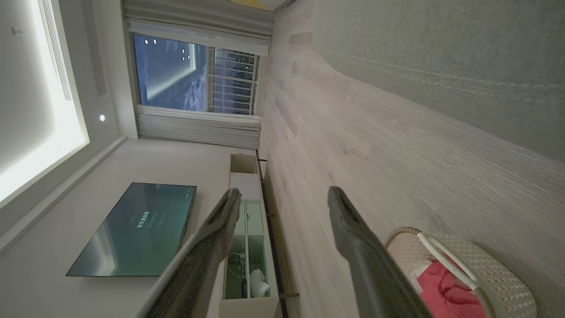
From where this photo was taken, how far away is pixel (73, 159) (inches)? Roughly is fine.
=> About 108 inches.
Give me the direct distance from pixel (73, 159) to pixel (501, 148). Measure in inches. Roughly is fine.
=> About 152 inches.
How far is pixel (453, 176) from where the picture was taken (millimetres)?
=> About 485 millimetres.
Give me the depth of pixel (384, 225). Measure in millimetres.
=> About 694 millimetres.
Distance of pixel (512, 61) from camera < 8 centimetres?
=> Nope.
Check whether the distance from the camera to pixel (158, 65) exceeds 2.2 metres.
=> Yep.
